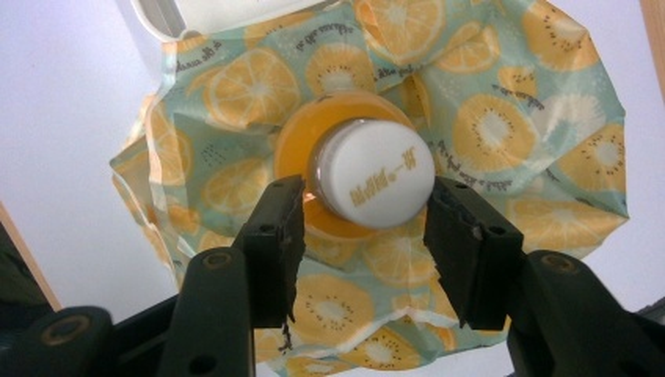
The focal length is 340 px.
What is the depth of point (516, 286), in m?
0.075
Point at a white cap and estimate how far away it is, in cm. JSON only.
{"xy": [375, 164], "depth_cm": 8.8}
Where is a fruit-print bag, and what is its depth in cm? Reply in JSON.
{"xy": [485, 66], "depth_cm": 20.7}
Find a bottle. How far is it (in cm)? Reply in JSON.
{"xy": [352, 145], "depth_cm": 8.1}
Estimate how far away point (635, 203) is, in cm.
29.3
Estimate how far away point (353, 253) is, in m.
0.187
